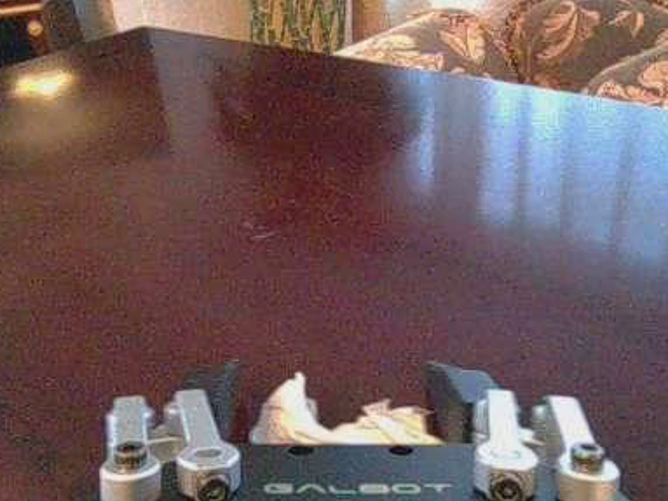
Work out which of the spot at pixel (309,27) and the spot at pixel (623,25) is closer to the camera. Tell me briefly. The spot at pixel (623,25) is nearer the lens.
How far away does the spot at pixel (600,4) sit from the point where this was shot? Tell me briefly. That's 4.3 ft.
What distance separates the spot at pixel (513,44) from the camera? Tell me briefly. 4.7 ft from the camera.
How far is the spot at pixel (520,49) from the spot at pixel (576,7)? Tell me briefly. It's about 0.4 ft.
